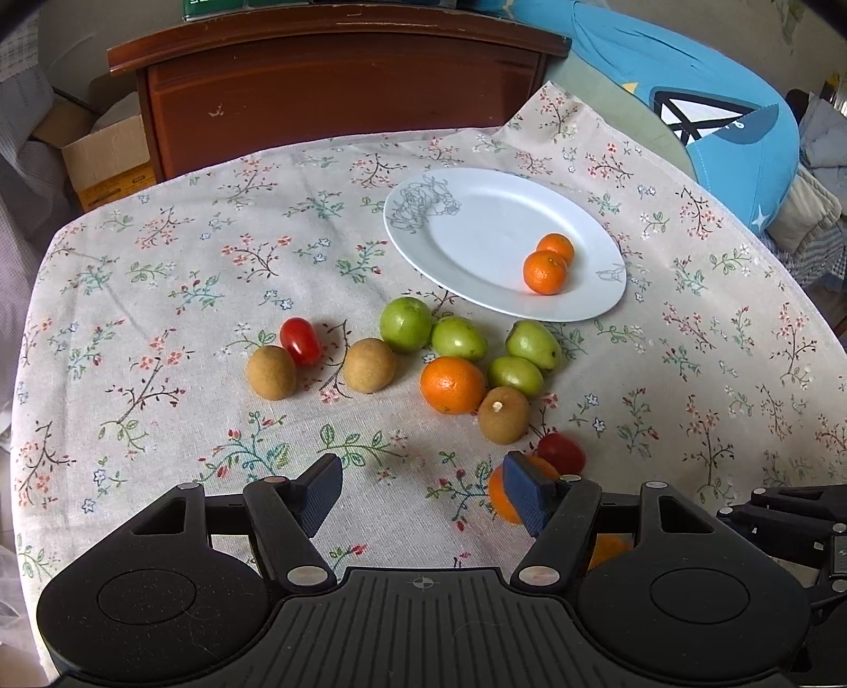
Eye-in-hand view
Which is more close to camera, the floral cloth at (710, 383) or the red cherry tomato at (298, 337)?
The red cherry tomato, I think.
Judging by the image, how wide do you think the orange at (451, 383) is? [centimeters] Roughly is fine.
It's about 3 centimeters across.
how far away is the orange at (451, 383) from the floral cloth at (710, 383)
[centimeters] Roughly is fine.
My estimate is 22 centimeters.
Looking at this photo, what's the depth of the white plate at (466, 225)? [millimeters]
The depth is 312 millimeters.
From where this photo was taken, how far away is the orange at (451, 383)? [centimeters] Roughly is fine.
That's 19 centimeters.
